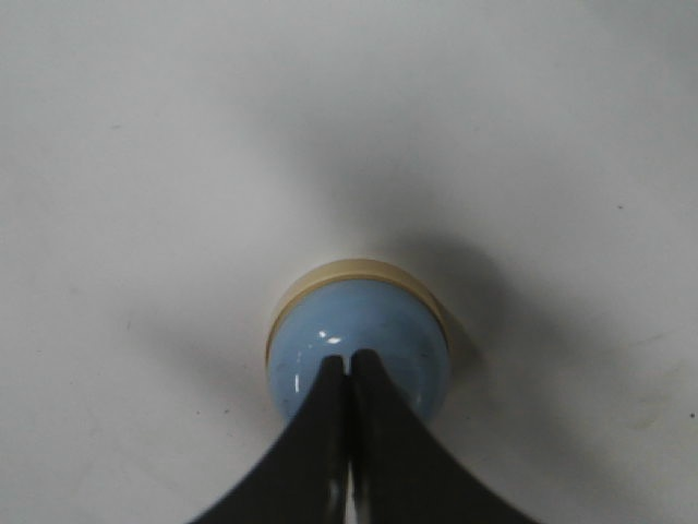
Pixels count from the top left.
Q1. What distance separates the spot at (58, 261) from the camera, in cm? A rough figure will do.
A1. 18 centimetres

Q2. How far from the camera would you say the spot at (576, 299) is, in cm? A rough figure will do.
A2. 19 centimetres

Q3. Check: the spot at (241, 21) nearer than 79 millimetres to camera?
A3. no

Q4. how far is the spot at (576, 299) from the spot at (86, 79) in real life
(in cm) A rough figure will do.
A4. 18 centimetres

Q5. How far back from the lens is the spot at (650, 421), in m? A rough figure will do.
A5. 0.20 metres

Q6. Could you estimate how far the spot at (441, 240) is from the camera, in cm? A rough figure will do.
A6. 18 centimetres

